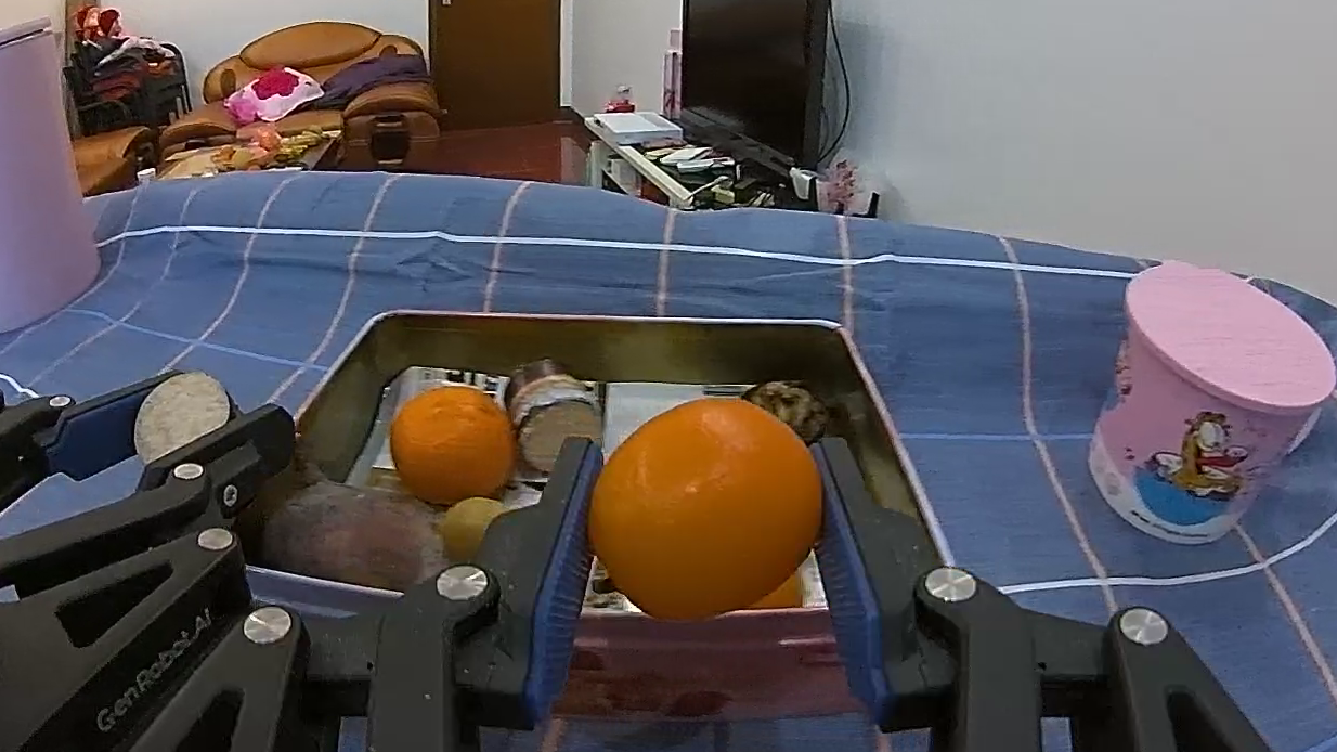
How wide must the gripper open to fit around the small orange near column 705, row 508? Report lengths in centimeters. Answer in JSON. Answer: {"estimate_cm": 3.7}
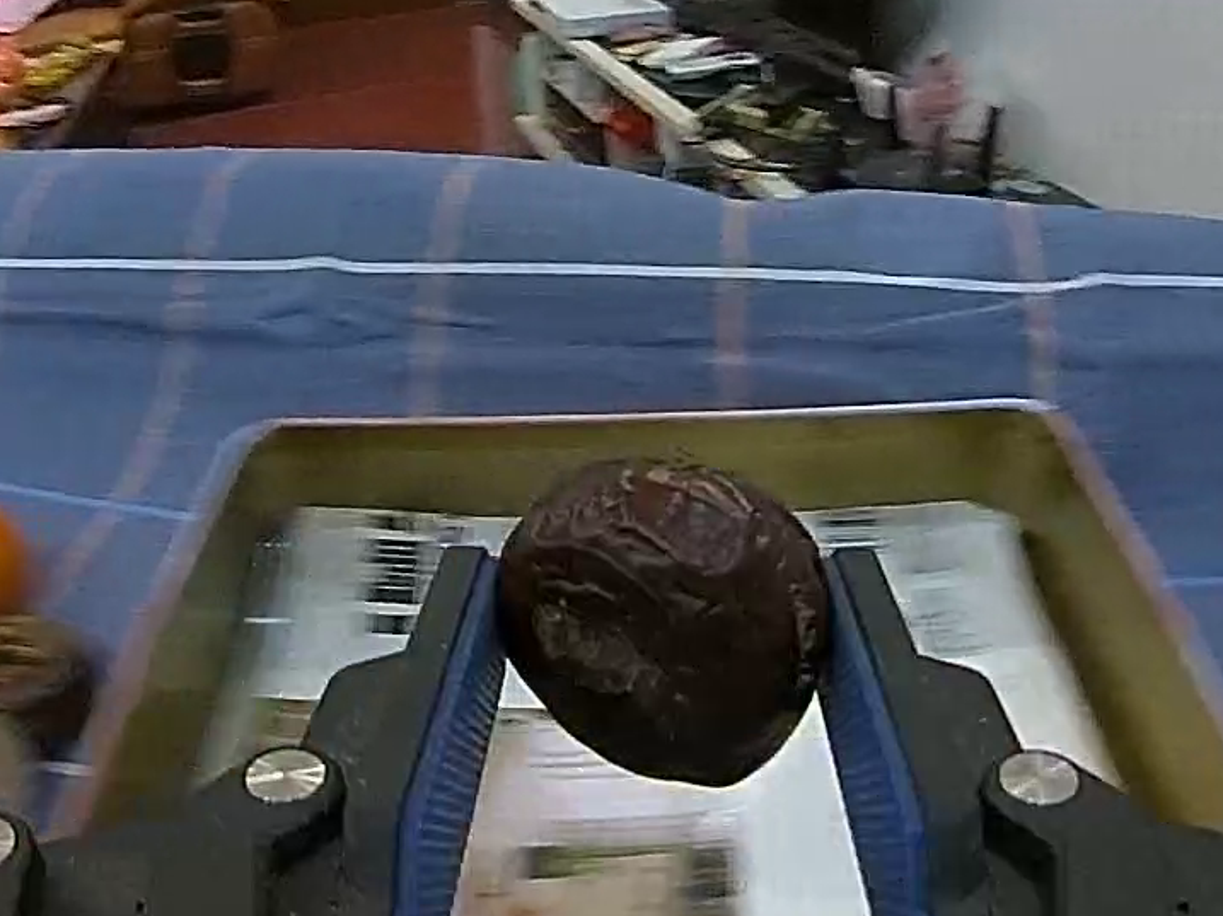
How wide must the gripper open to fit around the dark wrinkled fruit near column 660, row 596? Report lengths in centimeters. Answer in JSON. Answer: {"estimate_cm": 3.6}
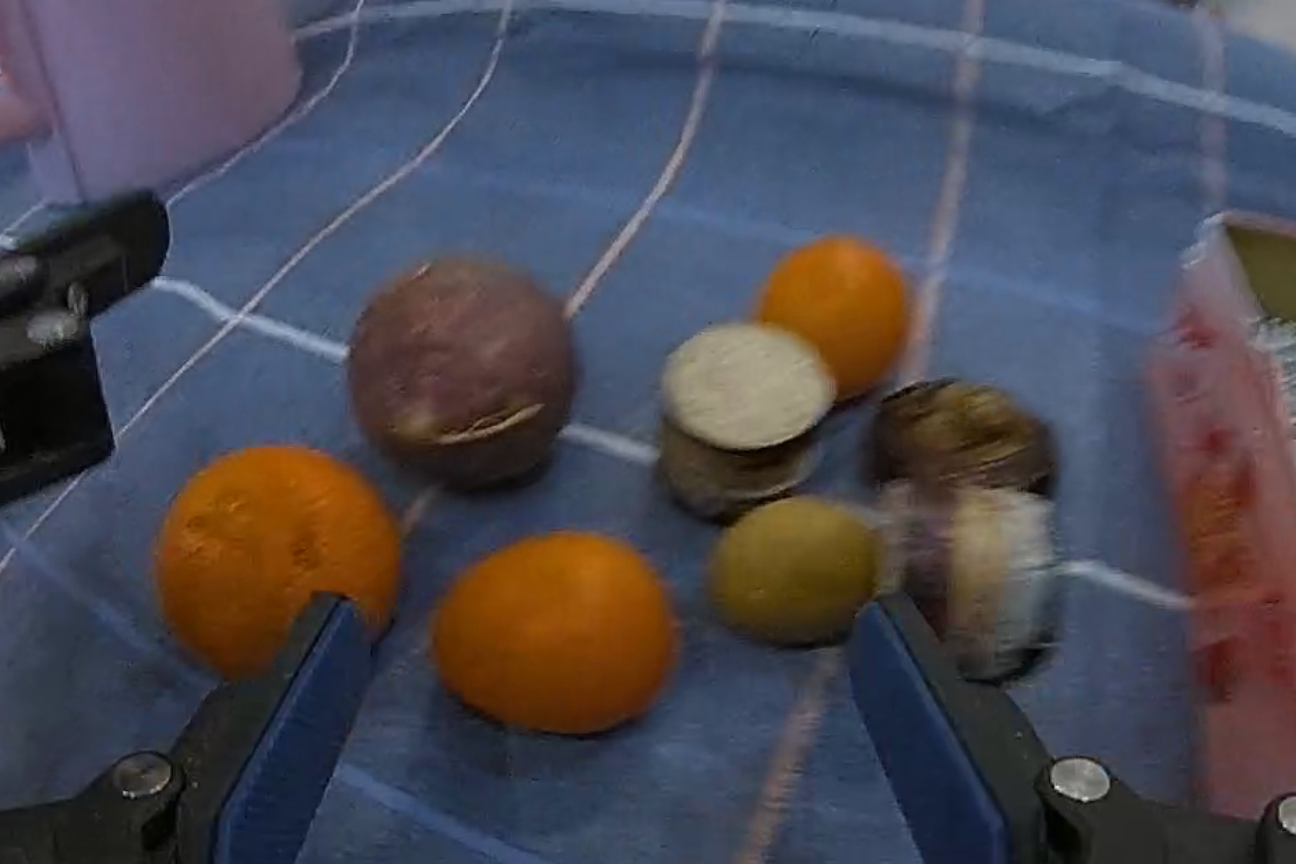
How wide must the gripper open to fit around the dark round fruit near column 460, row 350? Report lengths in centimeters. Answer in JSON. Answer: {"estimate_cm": 4.7}
